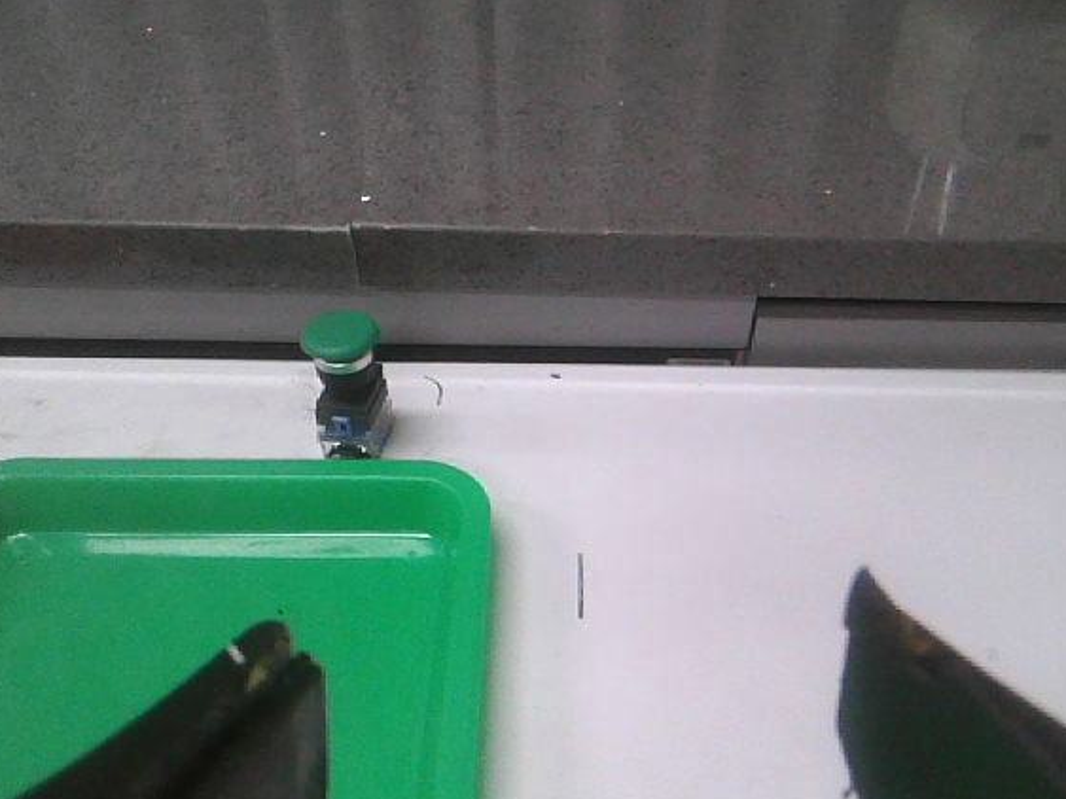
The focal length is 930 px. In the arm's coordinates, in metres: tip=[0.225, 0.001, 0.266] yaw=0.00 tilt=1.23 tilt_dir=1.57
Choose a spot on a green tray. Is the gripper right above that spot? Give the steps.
Green tray: at (110, 572)
Spot straight below the gripper: below the image
Error right in the image ~ -0.218 m
Error up in the image ~ 0.226 m
Image right, in the arm's axes = (cos(yaw), sin(yaw)) = (cos(0.00), sin(0.00)) = (1.000, 0.000)
Image up, in the arm's axes = (-sin(yaw), cos(yaw)) = (0.000, 1.000)
Move = error right * image right + error up * image up = -0.218 * (1.000, 0.000) + 0.226 * (0.000, 1.000) = (-0.218, 0.226) m
New position = tip + move = (0.225, 0.001) + (-0.218, 0.226) = (0.007, 0.227) m
Distance to move = sqrt((-0.218)**2 + 0.226**2) = 0.314 m
Lined up (within 0.02 m)? 0.314 >= 0.02, so no
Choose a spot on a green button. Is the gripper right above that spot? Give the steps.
Green button: at (337, 336)
Spot straight below the gripper: below the image
Error right in the image ~ -0.114 m
Error up in the image ~ 0.314 m
Image right, in the arm's axes = (cos(yaw), sin(yaw)) = (cos(0.00), sin(0.00)) = (1.000, 0.000)
Image up, in the arm's axes = (-sin(yaw), cos(yaw)) = (0.000, 1.000)
Move = error right * image right + error up * image up = -0.114 * (1.000, 0.000) + 0.314 * (0.000, 1.000) = (-0.114, 0.314) m
New position = tip + move = (0.225, 0.001) + (-0.114, 0.314) = (0.111, 0.315) m
Distance to move = sqrt((-0.114)**2 + 0.314**2) = 0.334 m
Lined up (within 0.02 m)? 0.334 >= 0.02, so no
